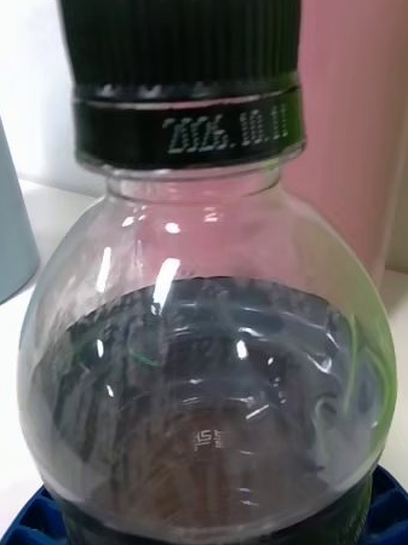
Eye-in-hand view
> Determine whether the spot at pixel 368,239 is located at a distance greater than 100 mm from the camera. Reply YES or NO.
YES.
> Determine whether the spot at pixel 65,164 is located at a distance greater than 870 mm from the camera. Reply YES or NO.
NO.
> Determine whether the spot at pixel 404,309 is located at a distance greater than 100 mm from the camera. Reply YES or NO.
YES.
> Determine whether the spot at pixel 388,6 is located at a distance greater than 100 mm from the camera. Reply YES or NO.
YES.
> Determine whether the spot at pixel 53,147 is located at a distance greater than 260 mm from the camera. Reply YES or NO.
YES.
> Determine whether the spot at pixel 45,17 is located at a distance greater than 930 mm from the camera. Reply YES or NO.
NO.
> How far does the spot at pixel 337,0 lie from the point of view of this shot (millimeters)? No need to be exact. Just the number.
169
